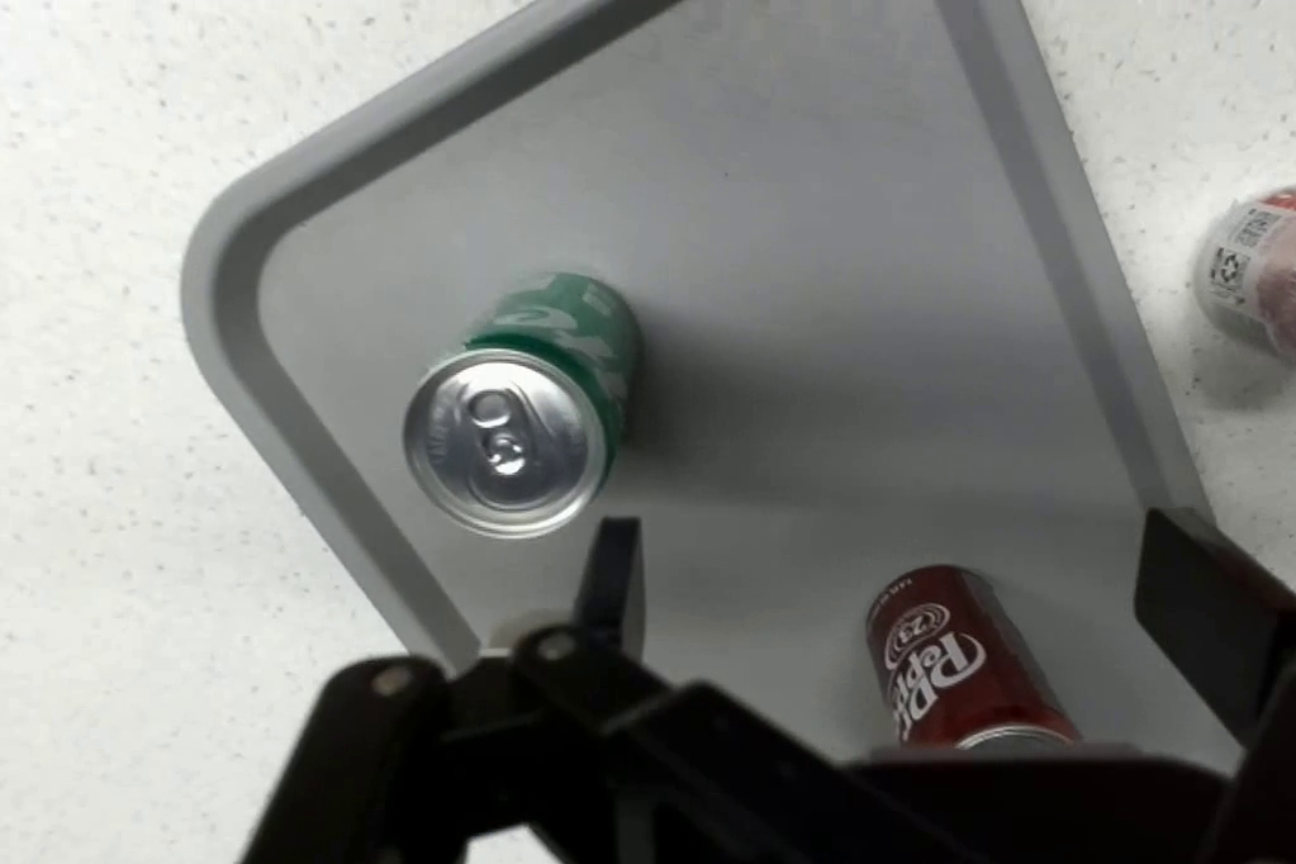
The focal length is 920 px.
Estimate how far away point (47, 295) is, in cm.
33.8
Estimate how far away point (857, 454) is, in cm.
35.9
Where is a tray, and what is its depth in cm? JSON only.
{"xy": [791, 162], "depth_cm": 32.1}
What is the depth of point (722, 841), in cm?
8.3
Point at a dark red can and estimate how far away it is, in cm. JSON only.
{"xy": [959, 675], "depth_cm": 30.3}
